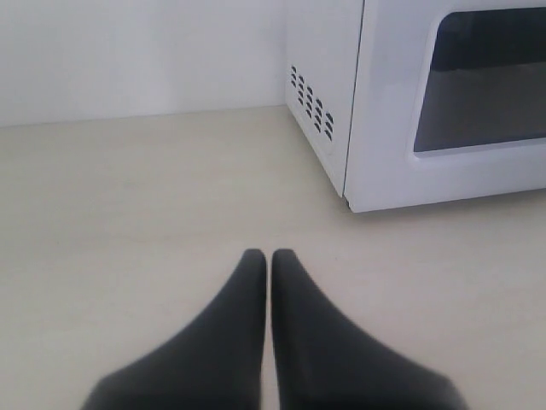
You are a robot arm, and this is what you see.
In the real scene, the spot at pixel (170, 384) and the spot at pixel (82, 25) are separated by 60.2 centimeters, point to point.
Of the spot at pixel (170, 384) and the spot at pixel (154, 72), the one sitting further away is the spot at pixel (154, 72).
The distance between the camera and the spot at pixel (268, 360) comes out to 10.6 centimeters.
In this image, the depth of the spot at pixel (52, 314) is roughly 34.3 centimeters.
